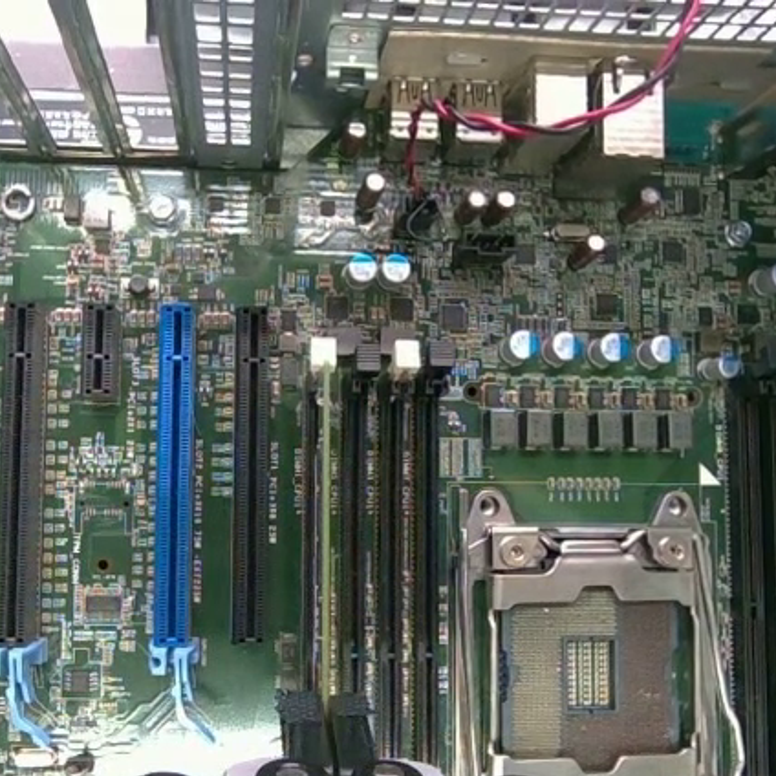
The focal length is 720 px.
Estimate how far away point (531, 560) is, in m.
0.201
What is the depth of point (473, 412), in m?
0.207
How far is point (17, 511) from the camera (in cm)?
19.5
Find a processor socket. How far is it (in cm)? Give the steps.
Location: (593, 650)
Edge pixels: (454, 662), (720, 664)
Apparent span = √((720 − 454)² + (664 − 662)²) = 266 px
Real span ≈ 7.7 cm
Distance from the camera = focal length × real span ÷ apparent span = 720 × 7.7 ÷ 266 = 20.8 cm
